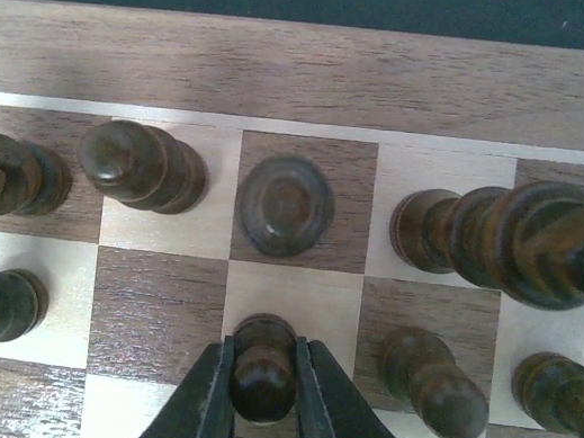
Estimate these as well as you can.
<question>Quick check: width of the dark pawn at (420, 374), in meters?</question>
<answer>0.011 m</answer>
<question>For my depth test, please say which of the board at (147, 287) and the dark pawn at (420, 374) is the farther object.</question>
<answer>the board</answer>
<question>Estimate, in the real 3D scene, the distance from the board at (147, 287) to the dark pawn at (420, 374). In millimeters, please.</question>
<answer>60 mm</answer>
